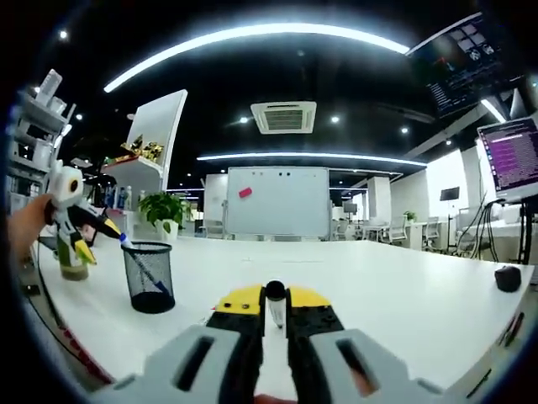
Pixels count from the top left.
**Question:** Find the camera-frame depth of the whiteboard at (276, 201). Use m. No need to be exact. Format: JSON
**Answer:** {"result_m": 1.49}

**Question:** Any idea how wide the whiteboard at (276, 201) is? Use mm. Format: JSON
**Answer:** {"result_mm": 588}

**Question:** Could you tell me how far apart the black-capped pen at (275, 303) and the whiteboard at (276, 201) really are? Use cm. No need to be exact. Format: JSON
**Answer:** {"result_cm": 138}

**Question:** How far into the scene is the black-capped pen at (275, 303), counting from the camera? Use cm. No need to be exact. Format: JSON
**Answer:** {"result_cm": 11}

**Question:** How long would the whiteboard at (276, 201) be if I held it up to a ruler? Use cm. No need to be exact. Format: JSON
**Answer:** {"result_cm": 91}

